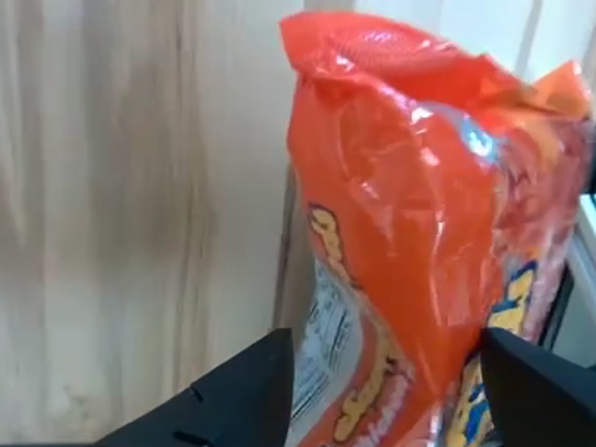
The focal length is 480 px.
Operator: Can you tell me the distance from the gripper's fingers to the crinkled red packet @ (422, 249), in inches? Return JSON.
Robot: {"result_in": 1.4}
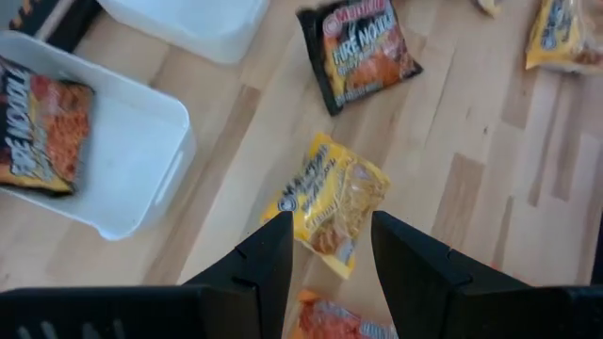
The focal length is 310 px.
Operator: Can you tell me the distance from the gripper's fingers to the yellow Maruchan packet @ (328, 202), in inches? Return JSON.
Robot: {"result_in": 9.0}
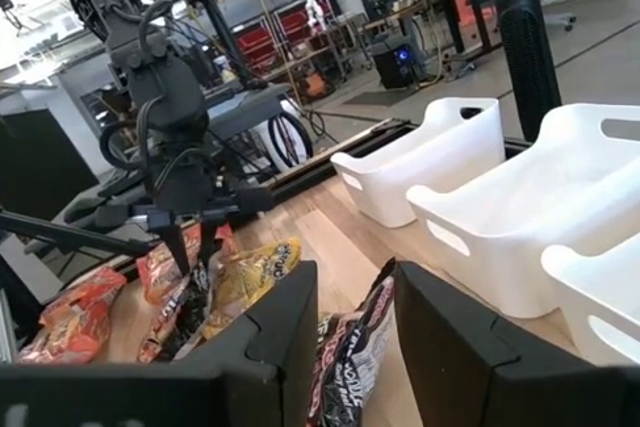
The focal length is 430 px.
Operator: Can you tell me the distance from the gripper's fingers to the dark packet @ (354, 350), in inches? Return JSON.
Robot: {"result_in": 7.6}
